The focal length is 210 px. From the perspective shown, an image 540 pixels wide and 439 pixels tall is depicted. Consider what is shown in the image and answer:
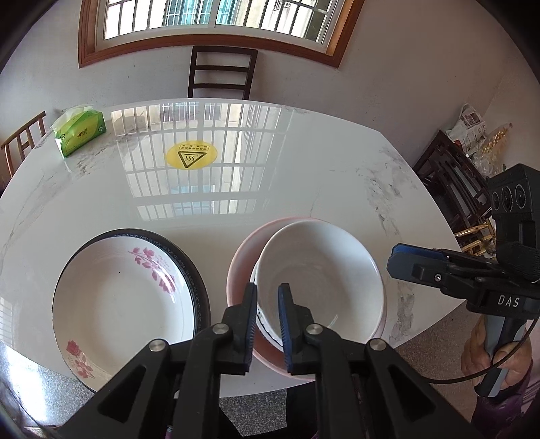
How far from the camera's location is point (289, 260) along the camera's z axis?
17.3 centimetres

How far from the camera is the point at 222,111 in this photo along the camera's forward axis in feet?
1.57

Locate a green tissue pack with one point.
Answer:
(81, 133)

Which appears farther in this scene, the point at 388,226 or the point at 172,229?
the point at 388,226

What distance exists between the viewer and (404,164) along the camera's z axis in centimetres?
57.1

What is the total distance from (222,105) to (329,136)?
0.32 m

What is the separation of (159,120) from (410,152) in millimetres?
2191

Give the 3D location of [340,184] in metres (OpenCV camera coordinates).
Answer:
(0.150, -0.100, 0.393)

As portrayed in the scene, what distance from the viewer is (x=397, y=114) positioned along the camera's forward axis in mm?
1238

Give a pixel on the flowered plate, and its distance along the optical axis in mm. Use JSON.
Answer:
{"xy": [118, 304], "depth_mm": 173}

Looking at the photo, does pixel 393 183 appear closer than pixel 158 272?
No

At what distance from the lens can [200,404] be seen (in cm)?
4.0

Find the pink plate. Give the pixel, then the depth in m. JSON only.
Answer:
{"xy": [241, 267], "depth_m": 0.167}

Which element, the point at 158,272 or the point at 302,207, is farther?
the point at 302,207

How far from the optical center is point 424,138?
1.48 metres

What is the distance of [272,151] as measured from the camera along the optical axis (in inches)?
15.96

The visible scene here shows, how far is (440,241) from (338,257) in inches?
16.84

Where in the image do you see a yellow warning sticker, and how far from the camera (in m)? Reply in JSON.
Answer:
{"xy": [191, 157], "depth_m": 0.346}

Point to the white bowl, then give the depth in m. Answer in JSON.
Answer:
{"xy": [321, 270], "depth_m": 0.184}

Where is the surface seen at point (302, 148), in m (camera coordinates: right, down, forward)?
(0.083, -0.196, 0.441)

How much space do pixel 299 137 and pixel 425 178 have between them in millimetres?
2041

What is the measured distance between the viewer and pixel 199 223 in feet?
0.89

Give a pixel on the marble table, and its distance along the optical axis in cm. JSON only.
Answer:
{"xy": [304, 162], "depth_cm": 40.7}
